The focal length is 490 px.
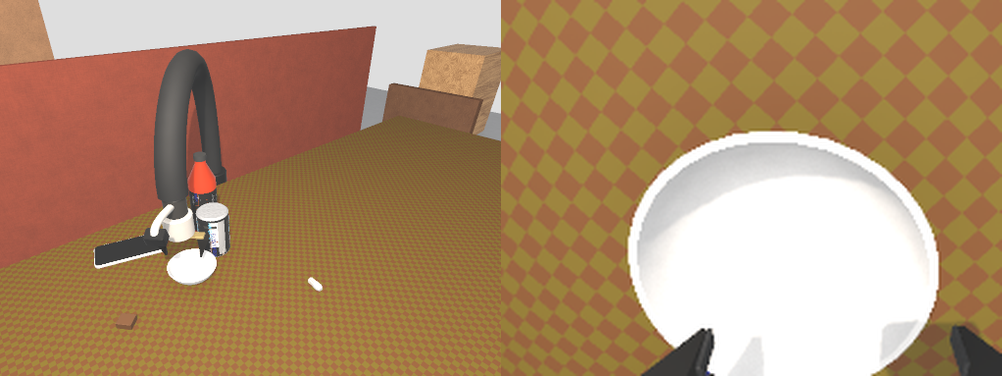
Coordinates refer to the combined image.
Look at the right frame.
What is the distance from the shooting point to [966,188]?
16.6 cm

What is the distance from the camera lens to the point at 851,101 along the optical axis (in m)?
0.162

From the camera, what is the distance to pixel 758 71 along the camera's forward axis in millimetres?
163

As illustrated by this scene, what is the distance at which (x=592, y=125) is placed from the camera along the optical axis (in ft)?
0.598

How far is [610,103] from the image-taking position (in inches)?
6.98

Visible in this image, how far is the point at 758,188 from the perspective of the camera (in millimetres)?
176

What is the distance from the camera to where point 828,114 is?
0.541ft

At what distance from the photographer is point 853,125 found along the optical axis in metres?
0.165
